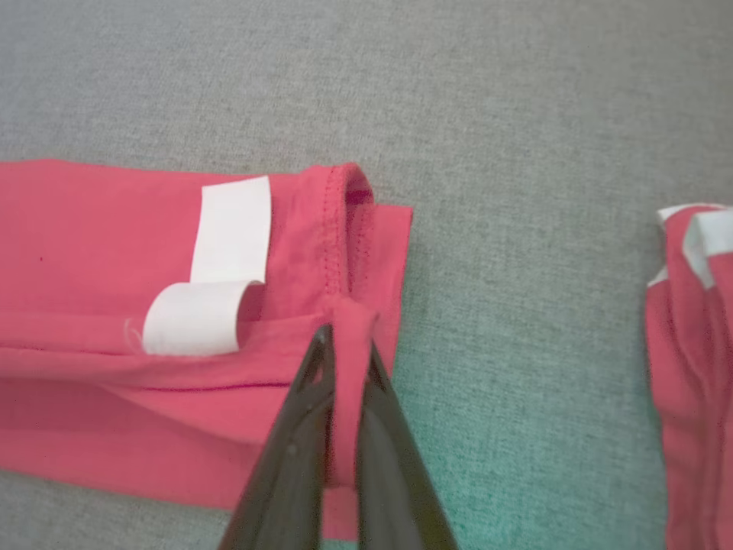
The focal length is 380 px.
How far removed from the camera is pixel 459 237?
14.0 cm

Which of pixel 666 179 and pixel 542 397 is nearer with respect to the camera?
pixel 542 397

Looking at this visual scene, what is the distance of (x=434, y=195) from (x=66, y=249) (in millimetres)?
143

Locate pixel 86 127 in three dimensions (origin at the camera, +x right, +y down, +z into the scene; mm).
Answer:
(-130, -69, 168)

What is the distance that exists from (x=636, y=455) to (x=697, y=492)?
1.6 cm

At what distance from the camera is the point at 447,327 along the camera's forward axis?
0.423ft

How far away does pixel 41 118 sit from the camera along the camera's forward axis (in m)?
0.17

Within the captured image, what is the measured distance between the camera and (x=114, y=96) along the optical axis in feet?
0.57

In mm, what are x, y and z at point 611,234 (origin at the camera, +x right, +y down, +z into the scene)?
(86, -14, 140)

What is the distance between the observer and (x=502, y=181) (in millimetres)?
148

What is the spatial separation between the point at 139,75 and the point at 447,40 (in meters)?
0.15

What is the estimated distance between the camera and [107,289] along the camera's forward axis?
126 mm

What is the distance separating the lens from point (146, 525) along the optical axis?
0.369 ft

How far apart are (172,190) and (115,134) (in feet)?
0.18

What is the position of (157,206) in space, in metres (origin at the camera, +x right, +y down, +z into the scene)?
(-0.079, -0.026, 0.138)

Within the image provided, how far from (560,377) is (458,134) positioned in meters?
0.10

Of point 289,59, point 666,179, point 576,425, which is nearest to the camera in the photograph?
point 576,425

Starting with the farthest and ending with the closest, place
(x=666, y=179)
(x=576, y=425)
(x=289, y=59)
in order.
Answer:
(x=289, y=59) > (x=666, y=179) > (x=576, y=425)

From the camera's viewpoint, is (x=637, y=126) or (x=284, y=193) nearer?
(x=284, y=193)

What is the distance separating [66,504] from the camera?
0.380 feet

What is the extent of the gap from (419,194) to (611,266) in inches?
2.80

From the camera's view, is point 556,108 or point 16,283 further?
point 556,108

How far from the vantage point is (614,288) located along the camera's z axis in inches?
5.22
